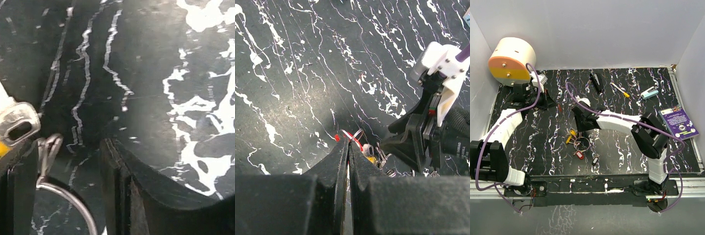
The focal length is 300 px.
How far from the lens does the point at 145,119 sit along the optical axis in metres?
0.17

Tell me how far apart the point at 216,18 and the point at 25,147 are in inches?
4.34

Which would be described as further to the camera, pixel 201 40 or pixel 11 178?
pixel 201 40

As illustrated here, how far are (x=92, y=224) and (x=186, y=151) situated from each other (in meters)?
0.07

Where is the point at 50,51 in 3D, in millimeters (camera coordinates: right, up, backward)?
(-35, 35, -156)

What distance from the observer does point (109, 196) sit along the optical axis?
120 mm

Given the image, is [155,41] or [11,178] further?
[155,41]

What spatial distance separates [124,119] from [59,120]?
0.120ft

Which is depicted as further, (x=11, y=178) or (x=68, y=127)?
(x=68, y=127)

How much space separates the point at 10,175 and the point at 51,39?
0.09 m

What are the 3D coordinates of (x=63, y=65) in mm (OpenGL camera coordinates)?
(-29, 28, -159)

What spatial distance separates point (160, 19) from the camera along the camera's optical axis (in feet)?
0.50

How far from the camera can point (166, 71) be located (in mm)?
162

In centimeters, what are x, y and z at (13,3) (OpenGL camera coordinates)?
(-5.3, 5.9, -14.7)

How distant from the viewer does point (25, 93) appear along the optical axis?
0.16 m

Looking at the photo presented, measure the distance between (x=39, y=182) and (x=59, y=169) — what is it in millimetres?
14

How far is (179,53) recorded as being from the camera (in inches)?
6.24

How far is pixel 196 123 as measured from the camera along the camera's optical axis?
17.2 cm

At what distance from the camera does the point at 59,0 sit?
0.484 feet

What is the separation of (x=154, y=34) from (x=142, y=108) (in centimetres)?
4.0

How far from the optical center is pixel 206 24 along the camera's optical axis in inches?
6.07
